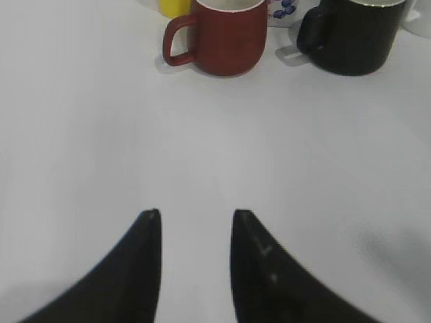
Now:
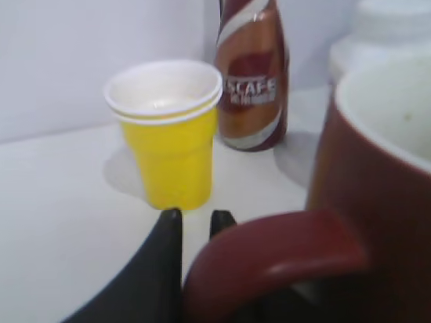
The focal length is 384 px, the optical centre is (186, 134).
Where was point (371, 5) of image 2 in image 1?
out of view
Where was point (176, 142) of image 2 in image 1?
out of view
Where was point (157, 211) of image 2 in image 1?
[165, 17]
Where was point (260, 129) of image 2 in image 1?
out of view
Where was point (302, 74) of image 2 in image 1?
out of view
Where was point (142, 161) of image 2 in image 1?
out of view
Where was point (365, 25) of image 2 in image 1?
out of view
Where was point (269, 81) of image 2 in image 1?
out of view
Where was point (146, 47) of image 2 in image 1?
out of view
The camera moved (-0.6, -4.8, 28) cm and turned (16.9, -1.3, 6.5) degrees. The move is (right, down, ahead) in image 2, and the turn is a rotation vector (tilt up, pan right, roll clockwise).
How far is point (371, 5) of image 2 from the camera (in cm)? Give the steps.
In image 1: out of view, so can't triangulate
Depth by eye: about 19.9 cm
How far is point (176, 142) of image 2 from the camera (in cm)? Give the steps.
In image 1: out of view, so can't triangulate
Depth by eye: about 21.8 cm
